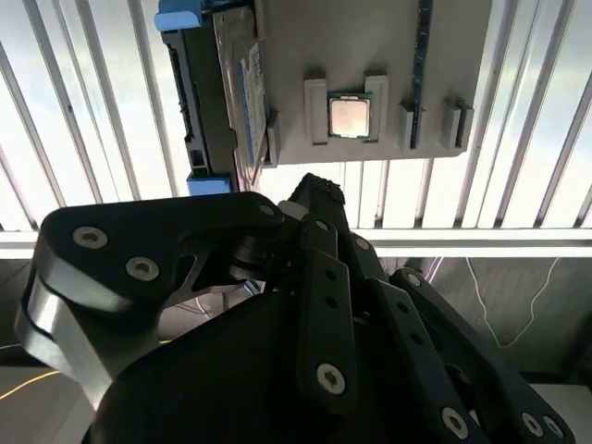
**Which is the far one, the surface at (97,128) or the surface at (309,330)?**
The surface at (97,128)

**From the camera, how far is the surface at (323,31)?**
Around 27.1 cm

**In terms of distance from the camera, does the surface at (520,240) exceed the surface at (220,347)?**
Yes

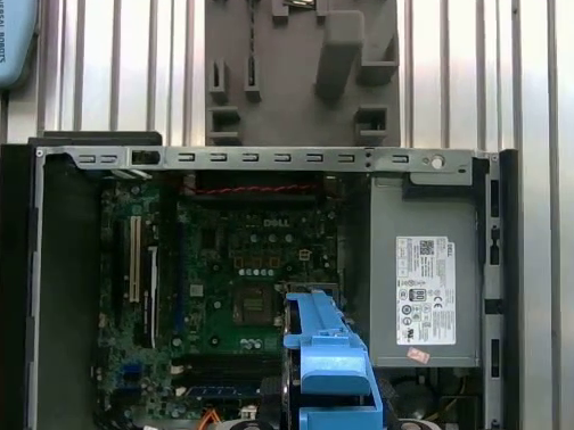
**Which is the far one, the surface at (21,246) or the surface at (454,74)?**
The surface at (454,74)

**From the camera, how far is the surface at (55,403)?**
Around 34.3 cm

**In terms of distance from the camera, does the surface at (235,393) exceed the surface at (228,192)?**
Yes

